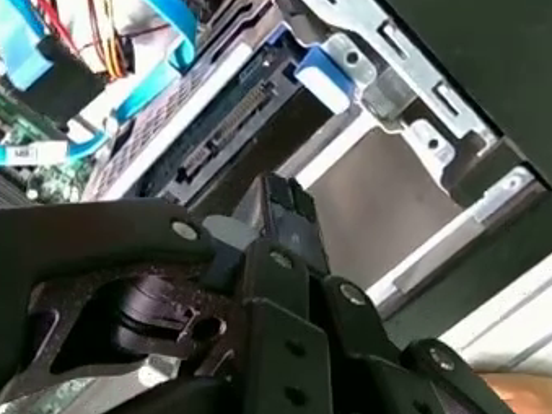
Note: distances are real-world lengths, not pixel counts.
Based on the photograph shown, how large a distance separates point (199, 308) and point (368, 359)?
31 mm

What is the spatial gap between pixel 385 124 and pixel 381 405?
0.114 meters

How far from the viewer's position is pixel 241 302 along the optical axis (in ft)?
0.339

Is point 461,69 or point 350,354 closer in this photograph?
point 350,354

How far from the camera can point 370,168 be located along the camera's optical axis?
0.311 meters

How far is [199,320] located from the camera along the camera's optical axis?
0.374 ft

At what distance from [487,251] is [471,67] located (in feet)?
0.183

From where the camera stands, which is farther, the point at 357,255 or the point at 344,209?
the point at 344,209

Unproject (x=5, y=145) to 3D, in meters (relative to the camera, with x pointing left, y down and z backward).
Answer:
(0.120, -0.027, -0.283)

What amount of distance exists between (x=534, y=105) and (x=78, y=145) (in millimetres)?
188

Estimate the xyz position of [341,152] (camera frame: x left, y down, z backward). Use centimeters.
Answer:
(-1.9, -1.6, -19.7)

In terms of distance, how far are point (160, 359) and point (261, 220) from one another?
44 mm

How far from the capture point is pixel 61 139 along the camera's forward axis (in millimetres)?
334

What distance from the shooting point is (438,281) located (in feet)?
0.651

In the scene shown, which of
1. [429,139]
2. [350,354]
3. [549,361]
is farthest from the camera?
[549,361]

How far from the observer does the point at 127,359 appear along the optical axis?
107mm

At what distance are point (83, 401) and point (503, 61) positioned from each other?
1.103 feet

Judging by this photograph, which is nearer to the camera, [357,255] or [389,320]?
[389,320]

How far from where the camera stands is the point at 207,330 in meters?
0.115

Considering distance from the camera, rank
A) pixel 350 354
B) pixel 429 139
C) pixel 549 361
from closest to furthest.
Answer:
pixel 350 354
pixel 429 139
pixel 549 361

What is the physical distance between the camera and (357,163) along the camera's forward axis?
326mm

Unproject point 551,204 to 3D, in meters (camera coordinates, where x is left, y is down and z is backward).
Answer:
(-0.078, 0.000, -0.189)

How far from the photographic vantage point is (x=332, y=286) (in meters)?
0.131
